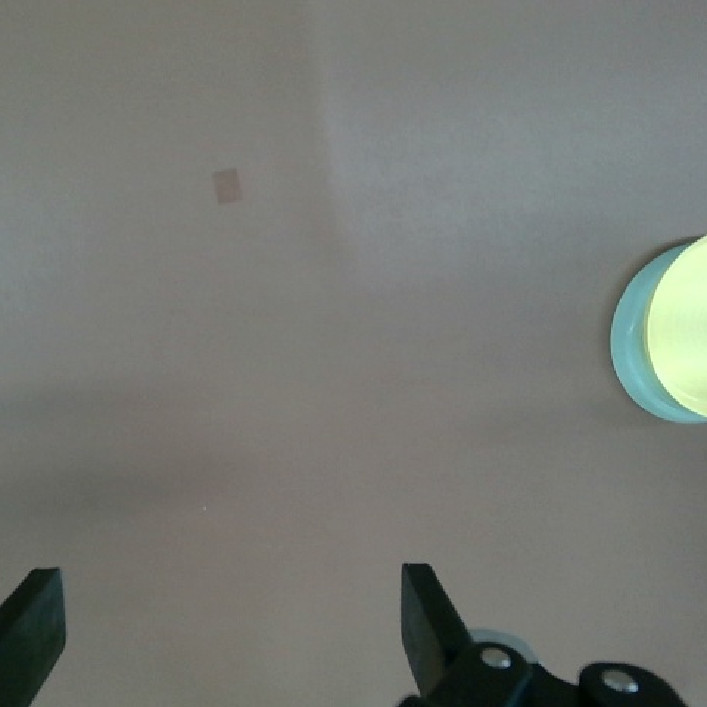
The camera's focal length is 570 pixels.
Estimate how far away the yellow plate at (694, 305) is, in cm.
54.2
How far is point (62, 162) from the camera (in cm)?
53.3
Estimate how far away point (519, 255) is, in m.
0.551
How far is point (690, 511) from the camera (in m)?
0.592
